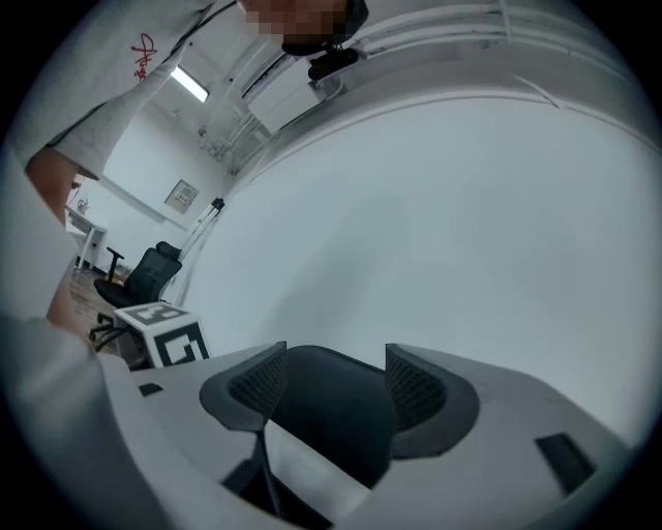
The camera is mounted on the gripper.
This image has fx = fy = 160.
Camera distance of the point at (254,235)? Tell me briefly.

The depth of the point at (254,235) is 30.5 inches.

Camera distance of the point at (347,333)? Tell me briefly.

The depth of the point at (347,333) is 12.2 inches.

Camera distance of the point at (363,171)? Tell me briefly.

The depth of the point at (363,171) is 20.1 inches.

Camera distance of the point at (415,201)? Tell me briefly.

The depth of the point at (415,201) is 13.7 inches.

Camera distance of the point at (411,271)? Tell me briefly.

The depth of the point at (411,271) is 11.5 inches.

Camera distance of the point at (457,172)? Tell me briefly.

The depth of the point at (457,172) is 12.2 inches.

